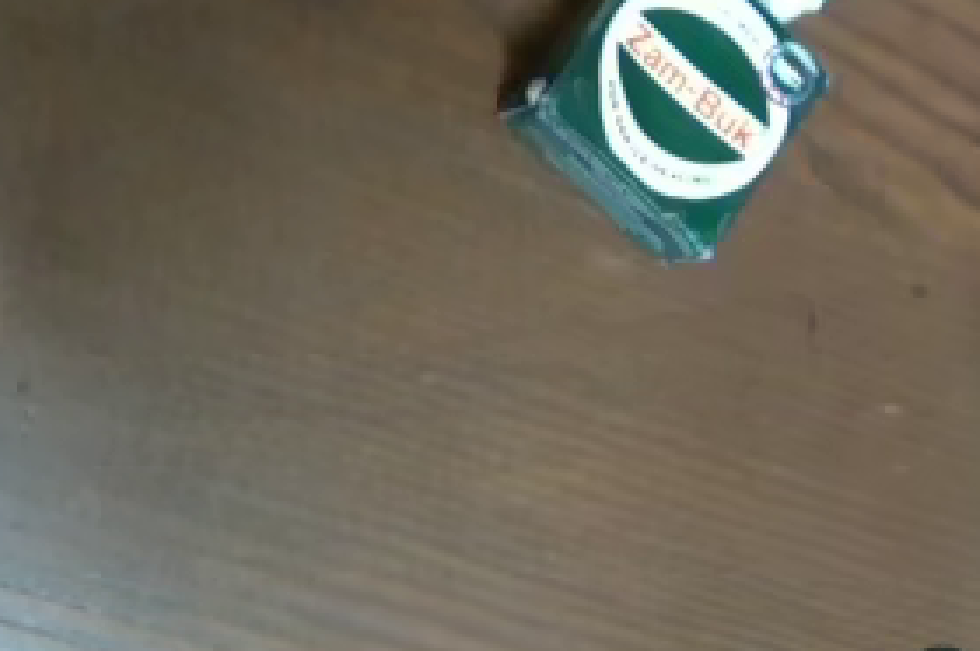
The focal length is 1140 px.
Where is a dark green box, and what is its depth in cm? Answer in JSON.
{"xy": [663, 113], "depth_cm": 28.5}
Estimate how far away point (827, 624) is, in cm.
32.8
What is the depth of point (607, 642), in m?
0.309
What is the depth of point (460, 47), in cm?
29.5
